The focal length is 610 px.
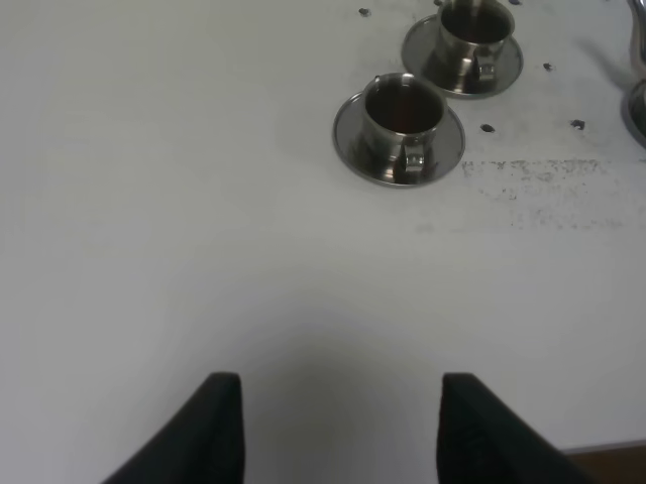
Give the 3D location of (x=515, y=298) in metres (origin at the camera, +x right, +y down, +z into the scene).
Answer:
(0.120, 0.034, 0.396)

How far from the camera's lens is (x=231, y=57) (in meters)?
0.497

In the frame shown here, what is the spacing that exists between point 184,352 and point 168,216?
0.327 ft

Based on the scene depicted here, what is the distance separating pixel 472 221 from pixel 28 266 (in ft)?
0.965

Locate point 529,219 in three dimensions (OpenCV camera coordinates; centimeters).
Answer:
(14.0, -1.9, 43.0)

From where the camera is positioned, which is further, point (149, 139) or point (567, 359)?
point (149, 139)

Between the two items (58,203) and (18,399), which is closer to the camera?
(18,399)

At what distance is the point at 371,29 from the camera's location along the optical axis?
1.722ft

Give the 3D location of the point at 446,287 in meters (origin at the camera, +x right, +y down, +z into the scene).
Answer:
(0.077, 0.027, 0.398)

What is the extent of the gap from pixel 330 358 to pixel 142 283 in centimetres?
12.8

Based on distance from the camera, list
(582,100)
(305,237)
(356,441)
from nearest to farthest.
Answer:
1. (356,441)
2. (305,237)
3. (582,100)

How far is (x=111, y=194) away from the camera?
0.424m

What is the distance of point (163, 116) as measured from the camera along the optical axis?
1.514ft

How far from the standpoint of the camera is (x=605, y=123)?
48.2cm

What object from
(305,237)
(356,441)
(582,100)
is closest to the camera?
(356,441)

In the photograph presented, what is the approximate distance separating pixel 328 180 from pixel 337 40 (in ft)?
0.482

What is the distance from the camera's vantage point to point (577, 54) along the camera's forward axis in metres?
0.522

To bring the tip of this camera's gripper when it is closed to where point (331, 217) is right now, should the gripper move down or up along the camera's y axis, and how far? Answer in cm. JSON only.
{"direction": "up", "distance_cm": 5.0}

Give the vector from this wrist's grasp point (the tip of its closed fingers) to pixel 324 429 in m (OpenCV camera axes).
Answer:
(-0.006, 0.074, 0.225)

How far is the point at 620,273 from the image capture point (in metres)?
0.410

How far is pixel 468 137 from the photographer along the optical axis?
46.6cm

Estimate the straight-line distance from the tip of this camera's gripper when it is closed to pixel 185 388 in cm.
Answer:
25.2

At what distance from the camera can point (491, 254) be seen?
41.3cm

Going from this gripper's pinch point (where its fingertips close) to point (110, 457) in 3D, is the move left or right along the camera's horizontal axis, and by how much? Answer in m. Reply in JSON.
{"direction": "left", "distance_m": 0.121}

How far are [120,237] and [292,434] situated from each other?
0.172 metres

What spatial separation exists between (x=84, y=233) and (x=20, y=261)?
0.042m

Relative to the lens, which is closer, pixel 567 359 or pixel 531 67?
pixel 567 359
